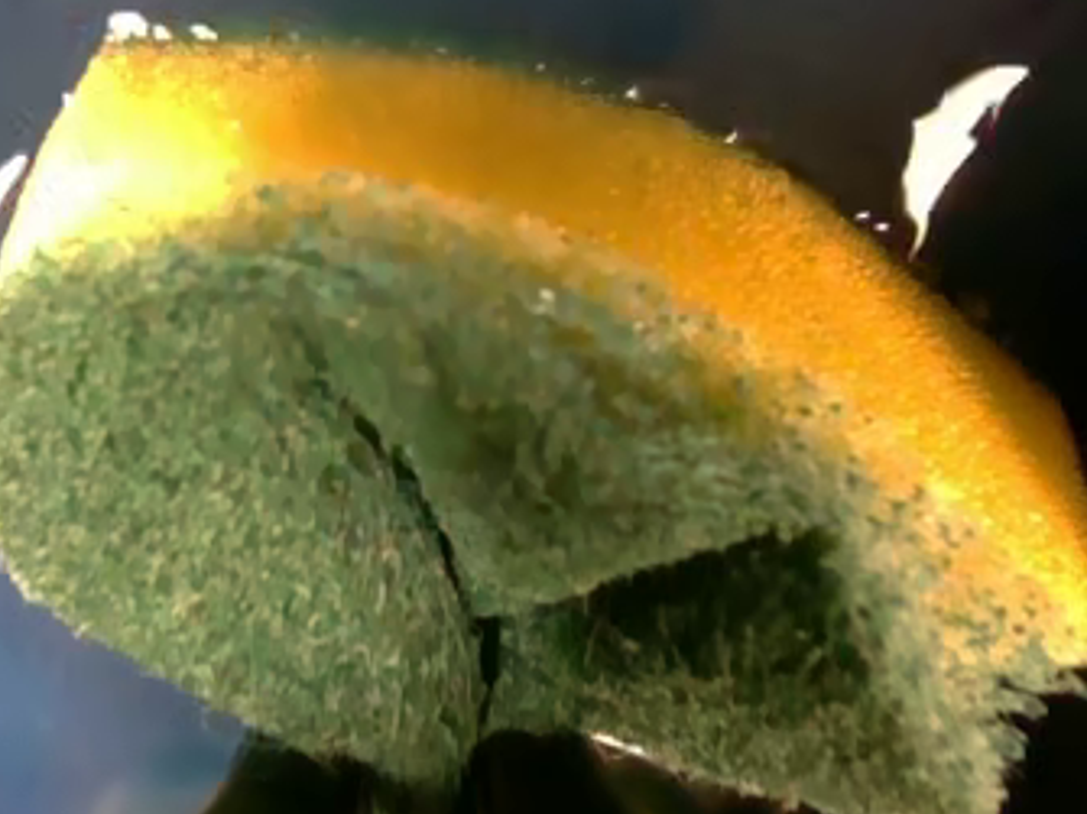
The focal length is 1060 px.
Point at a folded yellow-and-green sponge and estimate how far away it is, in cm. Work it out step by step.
Position in the image: (520, 442)
Endpoints: (320, 756), (753, 160)
Span in the image = sqrt((753 - 320)**2 + (756 - 160)**2) = 737 px
Physical span ~ 4.7 cm
Depth = focal length * physical span / span in the image = 1060 * 4.7 / 737 = 6.8 cm
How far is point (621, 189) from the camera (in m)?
0.06
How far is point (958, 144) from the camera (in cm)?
8.0
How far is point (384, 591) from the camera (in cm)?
6.7
